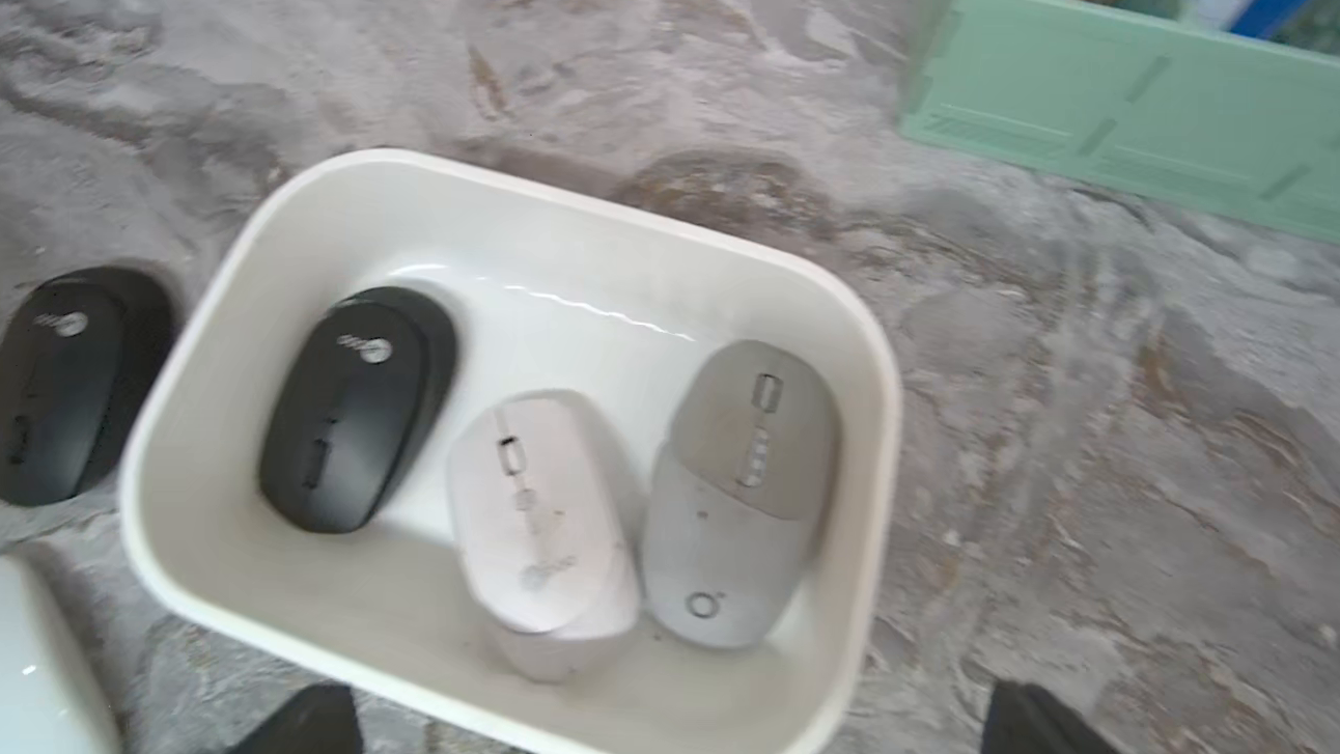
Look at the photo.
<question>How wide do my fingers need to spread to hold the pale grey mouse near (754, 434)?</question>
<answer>Somewhere near 0.064 metres.</answer>
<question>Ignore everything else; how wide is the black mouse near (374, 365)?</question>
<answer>0.060 metres</answer>
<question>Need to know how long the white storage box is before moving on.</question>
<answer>I'd say 0.250 metres.</answer>
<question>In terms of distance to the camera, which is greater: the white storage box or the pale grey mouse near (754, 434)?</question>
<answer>The white storage box is the more distant one.</answer>
